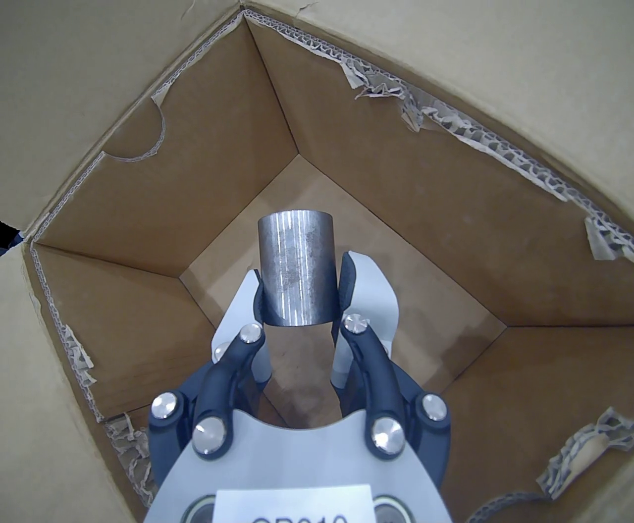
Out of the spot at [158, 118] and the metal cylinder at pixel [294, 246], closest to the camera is the metal cylinder at pixel [294, 246].
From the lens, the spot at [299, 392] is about 23.8 centimeters away.
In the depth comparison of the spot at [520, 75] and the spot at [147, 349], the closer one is the spot at [520, 75].
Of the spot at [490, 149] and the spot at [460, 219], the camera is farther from the spot at [460, 219].
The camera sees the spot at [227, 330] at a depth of 9.6 centimeters.
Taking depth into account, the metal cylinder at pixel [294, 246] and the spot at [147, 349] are 15.3 centimeters apart.
